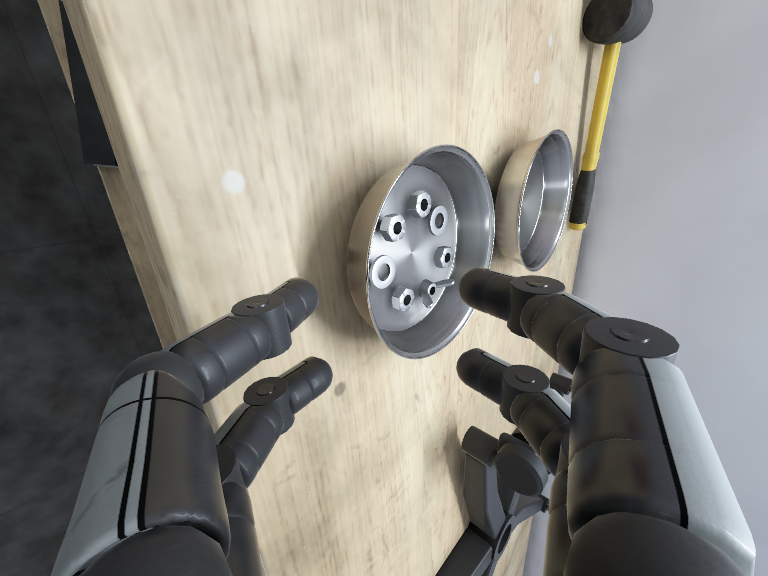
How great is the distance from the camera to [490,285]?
11.2 cm

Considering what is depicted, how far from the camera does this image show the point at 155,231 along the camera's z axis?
14.2 cm

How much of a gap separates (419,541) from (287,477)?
0.290 metres

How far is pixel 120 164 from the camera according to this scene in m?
0.148

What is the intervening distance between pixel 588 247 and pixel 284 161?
26.10 inches

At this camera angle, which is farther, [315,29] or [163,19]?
[315,29]

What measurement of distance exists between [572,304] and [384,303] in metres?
0.162

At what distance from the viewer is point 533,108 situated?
1.218 ft

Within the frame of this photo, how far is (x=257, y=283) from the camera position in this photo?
0.179 metres

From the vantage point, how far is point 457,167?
0.240m

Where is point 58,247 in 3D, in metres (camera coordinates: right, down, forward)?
(-0.747, -0.093, 0.747)

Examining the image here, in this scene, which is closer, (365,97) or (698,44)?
(365,97)

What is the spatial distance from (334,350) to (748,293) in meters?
0.673

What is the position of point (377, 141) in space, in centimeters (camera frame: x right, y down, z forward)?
(-0.4, -9.8, 21.8)

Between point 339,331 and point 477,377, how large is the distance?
12.4 cm

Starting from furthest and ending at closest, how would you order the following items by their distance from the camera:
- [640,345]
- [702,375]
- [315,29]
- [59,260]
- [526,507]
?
[59,260]
[526,507]
[702,375]
[315,29]
[640,345]

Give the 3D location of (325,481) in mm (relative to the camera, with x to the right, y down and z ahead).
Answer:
(-46, 153, 258)

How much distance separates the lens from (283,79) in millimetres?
165

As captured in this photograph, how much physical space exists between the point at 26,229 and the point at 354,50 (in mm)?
916

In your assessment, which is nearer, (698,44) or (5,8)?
(698,44)

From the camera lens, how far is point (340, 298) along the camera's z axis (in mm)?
226

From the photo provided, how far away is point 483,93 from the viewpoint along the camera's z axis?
0.963 feet

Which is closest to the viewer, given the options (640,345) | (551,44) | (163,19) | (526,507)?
(640,345)
